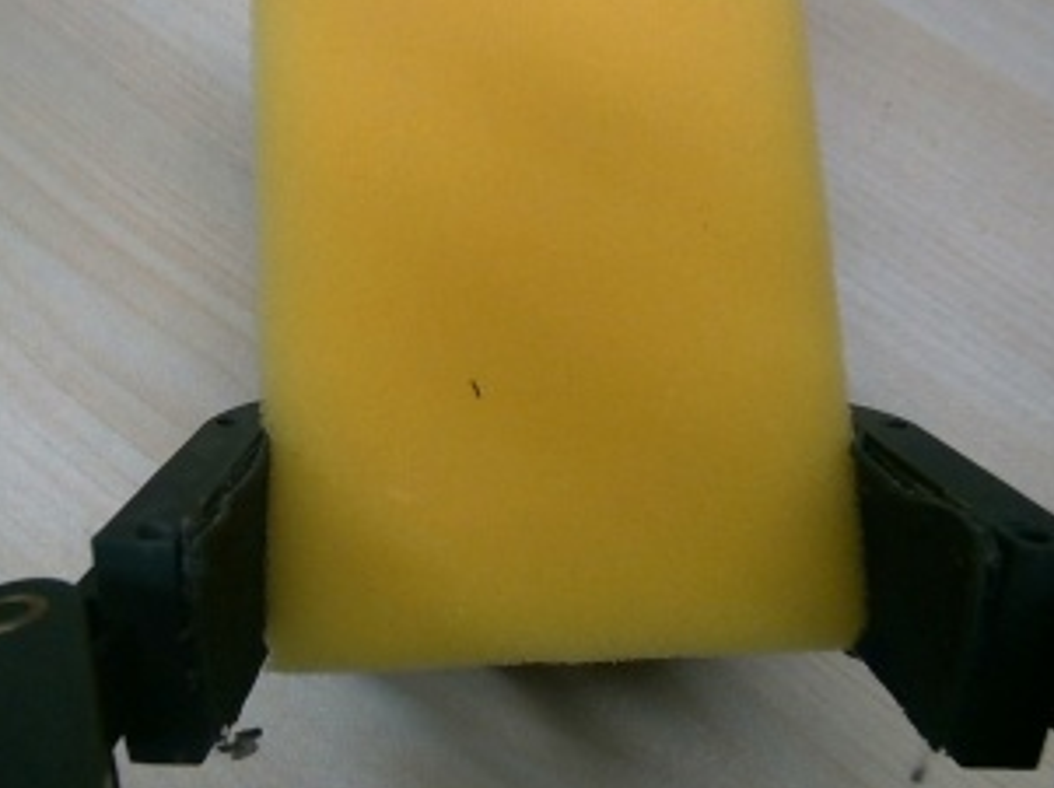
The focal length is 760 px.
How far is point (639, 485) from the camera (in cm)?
8.4
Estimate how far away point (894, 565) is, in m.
0.080
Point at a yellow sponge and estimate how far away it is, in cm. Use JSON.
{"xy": [555, 411], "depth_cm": 8.5}
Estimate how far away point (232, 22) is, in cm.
14.1
